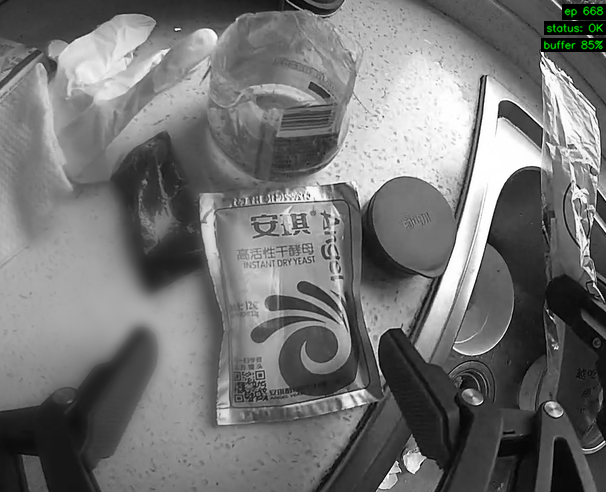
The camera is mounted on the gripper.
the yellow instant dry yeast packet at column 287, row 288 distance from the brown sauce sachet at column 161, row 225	58mm.
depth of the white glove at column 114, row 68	131mm.
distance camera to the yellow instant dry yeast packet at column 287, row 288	124mm.
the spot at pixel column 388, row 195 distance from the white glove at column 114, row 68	156mm.
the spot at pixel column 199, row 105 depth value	142mm.
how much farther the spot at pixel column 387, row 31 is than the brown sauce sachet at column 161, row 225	57mm.
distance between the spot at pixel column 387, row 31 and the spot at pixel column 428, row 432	227mm.
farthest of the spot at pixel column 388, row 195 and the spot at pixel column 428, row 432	The spot at pixel column 388, row 195.
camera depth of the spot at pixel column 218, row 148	136mm.
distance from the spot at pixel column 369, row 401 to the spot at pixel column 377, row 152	115mm.
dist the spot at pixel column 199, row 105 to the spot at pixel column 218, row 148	29mm.
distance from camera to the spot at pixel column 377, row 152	153mm.
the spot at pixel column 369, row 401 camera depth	121mm.
